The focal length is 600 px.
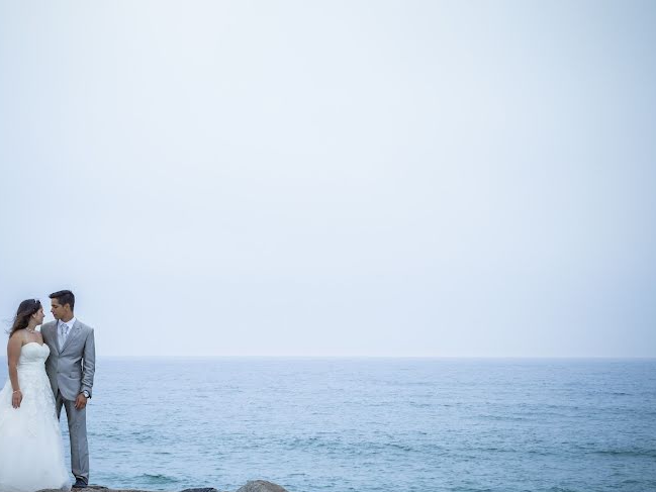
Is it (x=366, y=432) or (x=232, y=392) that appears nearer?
(x=366, y=432)

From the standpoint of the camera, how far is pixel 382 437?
3739cm

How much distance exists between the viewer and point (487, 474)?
26.7 metres

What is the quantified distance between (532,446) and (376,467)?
40.3 ft

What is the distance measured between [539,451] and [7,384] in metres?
31.7

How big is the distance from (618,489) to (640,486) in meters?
1.34

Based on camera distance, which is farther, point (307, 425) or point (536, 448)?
point (307, 425)

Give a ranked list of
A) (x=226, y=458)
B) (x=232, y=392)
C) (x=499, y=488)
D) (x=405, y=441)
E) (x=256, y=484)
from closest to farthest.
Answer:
(x=256, y=484) < (x=499, y=488) < (x=226, y=458) < (x=405, y=441) < (x=232, y=392)

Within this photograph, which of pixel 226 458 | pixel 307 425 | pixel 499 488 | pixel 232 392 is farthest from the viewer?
pixel 232 392

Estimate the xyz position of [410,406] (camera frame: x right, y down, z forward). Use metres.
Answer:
(7.93, 15.63, 58.74)

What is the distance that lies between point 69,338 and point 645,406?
211ft

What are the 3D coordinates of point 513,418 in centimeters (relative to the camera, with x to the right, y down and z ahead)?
(1471, 1382, 4893)

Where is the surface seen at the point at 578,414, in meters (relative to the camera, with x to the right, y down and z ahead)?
(21.43, 14.58, 53.28)

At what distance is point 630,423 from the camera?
154 ft

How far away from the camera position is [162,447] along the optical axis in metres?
32.2

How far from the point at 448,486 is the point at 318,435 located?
14.9 m

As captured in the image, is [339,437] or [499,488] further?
[339,437]

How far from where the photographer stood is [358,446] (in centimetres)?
3395

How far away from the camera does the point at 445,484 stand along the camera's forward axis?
24.5 m

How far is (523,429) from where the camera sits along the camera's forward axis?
140 feet

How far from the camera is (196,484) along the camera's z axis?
911 inches

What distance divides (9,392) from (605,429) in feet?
144

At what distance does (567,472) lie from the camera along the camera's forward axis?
27.7 meters
